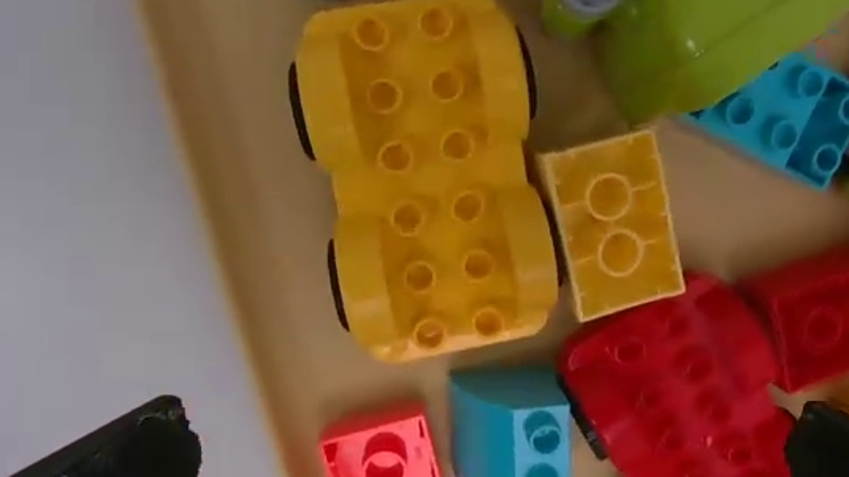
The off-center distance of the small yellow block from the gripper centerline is three centimetres to the right.
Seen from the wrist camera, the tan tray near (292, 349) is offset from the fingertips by six centimetres to the left.
